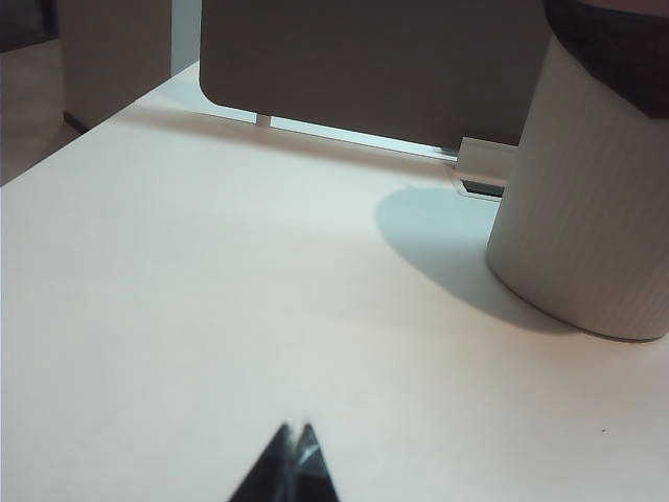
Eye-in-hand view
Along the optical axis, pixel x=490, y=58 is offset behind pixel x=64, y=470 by 47.6 centimetres.
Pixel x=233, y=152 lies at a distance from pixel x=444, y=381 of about 44.6 centimetres.
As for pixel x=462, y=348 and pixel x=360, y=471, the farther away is pixel x=462, y=348.
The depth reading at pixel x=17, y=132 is 247.0 centimetres.
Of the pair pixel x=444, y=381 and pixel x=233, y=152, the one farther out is pixel x=233, y=152.
